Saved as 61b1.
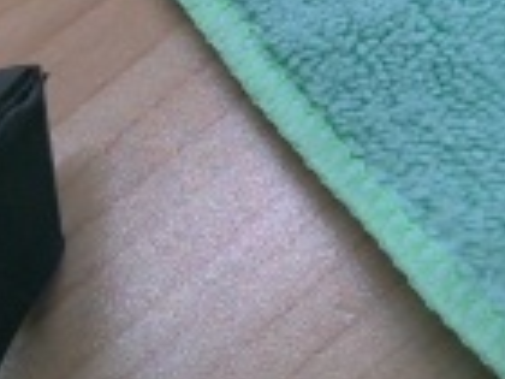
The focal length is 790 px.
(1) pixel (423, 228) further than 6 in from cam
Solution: No
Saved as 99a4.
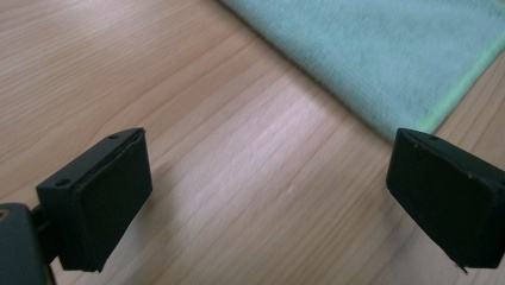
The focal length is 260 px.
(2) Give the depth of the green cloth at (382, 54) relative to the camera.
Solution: 5.0 in
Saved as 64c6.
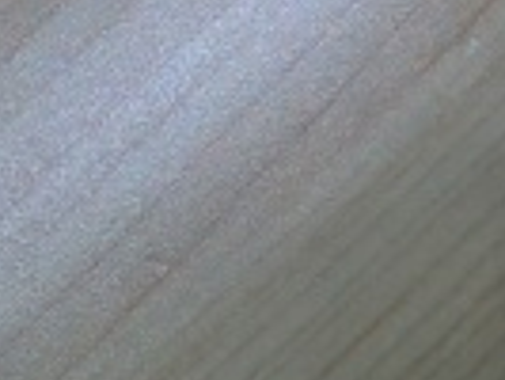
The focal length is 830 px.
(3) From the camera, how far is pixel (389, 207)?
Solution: 4.0 in
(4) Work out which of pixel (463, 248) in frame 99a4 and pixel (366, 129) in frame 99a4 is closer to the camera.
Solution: Pixel (463, 248) in frame 99a4
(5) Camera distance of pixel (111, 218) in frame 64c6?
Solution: 3.8 in
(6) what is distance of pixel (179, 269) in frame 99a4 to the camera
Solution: 3.6 in
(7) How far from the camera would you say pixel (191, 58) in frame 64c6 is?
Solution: 4.1 in
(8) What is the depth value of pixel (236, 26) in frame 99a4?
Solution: 5.6 in
